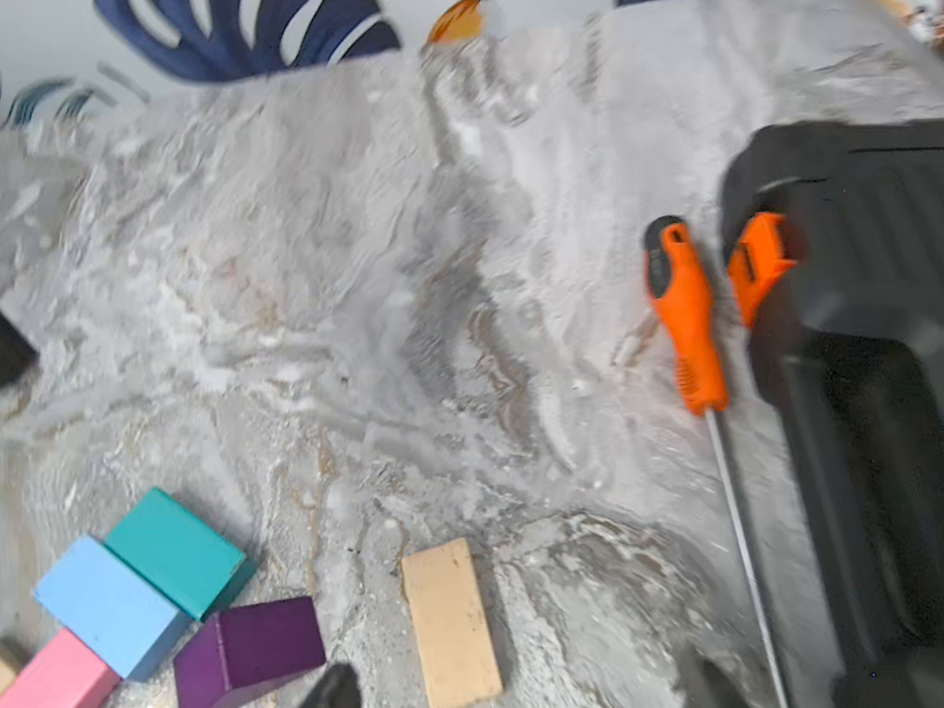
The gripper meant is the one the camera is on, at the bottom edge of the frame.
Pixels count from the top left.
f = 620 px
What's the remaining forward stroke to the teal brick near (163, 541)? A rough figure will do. 14 cm from the fingertips.
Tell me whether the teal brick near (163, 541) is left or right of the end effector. My answer: left.
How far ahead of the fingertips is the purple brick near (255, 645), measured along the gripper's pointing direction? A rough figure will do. Still 11 cm.
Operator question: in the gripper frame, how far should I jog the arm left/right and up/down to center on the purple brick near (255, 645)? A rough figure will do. Move 11 cm to the left and 12 cm down.
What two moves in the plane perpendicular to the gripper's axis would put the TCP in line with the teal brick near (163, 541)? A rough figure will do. The in-plane displacement from the gripper axis to the teal brick near (163, 541) amounts to 16 cm to the left and 10 cm down.
